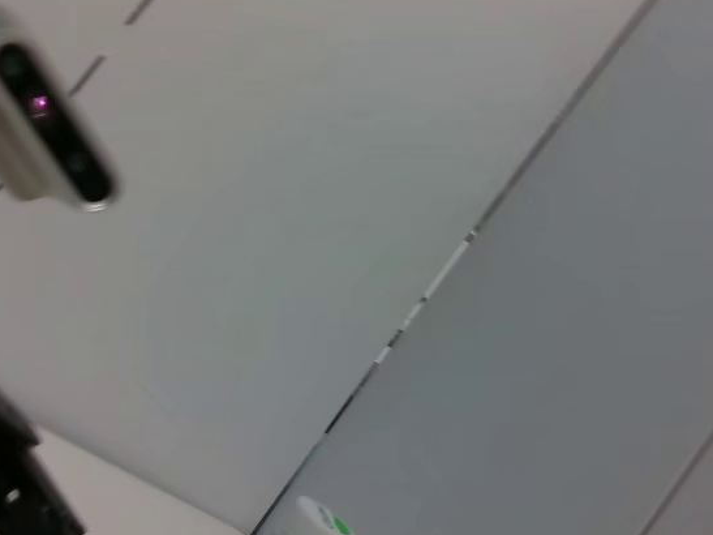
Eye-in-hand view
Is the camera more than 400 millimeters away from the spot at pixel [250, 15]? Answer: Yes
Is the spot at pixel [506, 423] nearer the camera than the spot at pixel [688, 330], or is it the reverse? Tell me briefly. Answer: The spot at pixel [688, 330] is in front.
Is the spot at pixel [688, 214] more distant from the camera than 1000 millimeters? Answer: No
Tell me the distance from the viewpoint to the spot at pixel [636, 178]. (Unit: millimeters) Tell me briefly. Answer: Its depth is about 705 millimeters.
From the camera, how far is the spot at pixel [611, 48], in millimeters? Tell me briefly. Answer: Close to 855 millimeters.
